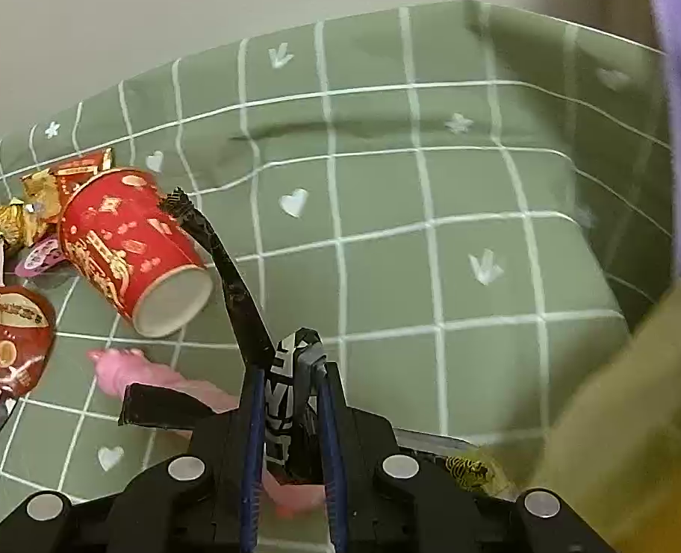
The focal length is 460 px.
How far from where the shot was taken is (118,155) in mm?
282

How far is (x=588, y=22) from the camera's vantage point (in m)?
0.22

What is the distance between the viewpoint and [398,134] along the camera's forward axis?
23.8 cm

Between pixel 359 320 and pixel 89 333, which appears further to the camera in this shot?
pixel 89 333

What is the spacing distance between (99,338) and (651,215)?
315 millimetres

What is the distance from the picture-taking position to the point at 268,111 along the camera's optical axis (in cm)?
24.2

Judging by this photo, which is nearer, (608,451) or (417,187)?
(608,451)

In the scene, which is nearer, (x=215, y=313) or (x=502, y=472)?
(x=502, y=472)

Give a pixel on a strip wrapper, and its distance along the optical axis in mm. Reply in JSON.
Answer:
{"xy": [288, 398], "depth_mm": 116}

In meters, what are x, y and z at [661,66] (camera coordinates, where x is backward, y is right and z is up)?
(-0.152, 0.144, 0.088)

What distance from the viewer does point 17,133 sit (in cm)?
30.1

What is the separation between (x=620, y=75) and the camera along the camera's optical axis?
0.17m

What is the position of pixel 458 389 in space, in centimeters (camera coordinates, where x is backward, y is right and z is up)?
(-18.3, 4.9, -4.6)

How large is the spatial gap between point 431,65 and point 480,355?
15.0 cm

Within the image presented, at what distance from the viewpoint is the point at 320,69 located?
23.1cm

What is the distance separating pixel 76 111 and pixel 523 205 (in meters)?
0.30

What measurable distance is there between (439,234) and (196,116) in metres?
0.16

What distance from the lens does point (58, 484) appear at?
186 mm
